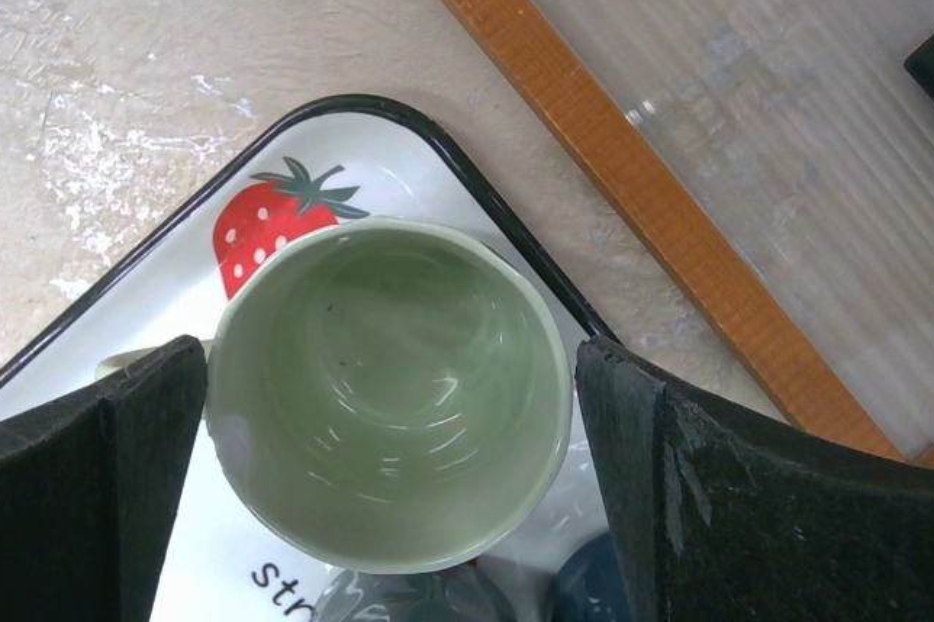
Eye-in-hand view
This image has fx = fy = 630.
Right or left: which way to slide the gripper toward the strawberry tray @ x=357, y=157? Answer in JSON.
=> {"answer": "left"}
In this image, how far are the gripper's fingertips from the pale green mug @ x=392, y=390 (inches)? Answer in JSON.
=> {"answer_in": 2.1}
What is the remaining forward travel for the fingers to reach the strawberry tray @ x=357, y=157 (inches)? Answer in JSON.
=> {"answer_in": 3.8}
